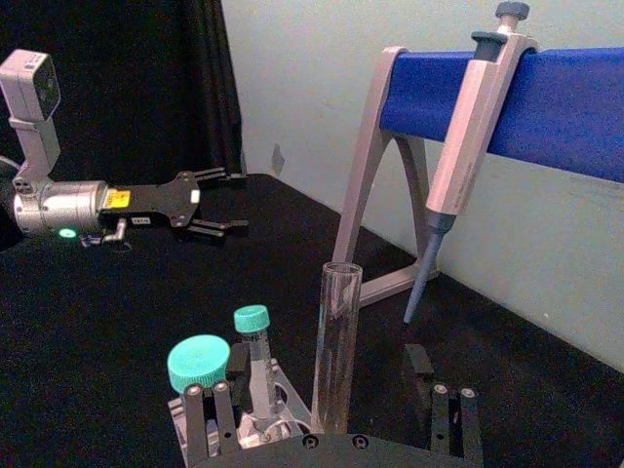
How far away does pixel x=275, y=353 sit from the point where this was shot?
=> 37.6cm
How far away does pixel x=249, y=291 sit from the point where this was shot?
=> 47.5cm
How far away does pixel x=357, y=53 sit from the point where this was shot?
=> 54.1cm
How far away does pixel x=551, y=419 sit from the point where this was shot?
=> 30.1cm
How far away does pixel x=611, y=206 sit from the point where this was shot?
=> 32.0cm
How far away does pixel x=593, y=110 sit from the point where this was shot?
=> 21.2cm
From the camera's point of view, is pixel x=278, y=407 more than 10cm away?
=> yep
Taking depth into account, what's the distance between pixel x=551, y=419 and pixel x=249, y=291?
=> 32.7cm
